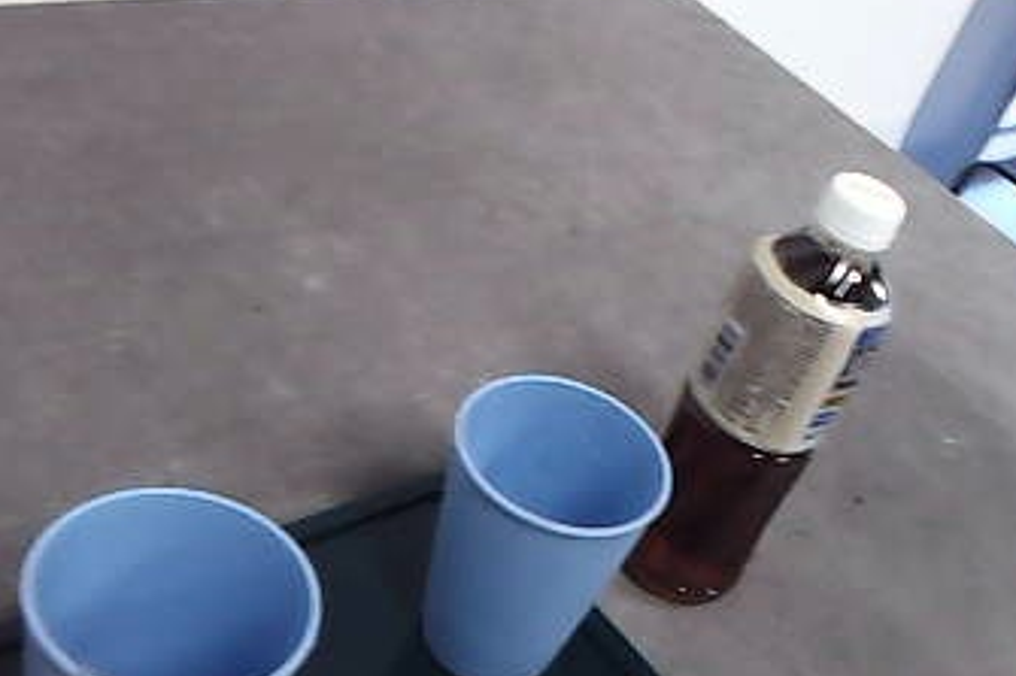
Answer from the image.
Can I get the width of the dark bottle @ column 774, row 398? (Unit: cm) 6.0cm.
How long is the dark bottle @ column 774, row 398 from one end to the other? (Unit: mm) 209mm.
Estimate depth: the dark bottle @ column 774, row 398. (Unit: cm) 55.3cm.
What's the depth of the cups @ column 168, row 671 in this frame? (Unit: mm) 458mm.
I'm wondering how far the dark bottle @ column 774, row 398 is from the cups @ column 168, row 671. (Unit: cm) 25.1cm.
